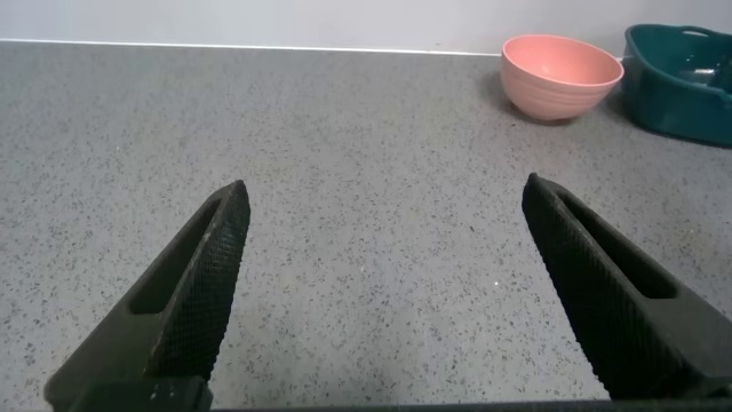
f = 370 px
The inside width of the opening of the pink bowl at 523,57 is 13.5 cm.
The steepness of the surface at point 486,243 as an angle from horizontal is 0 deg.
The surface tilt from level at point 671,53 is 67 deg.
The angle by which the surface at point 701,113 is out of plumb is 22 deg.
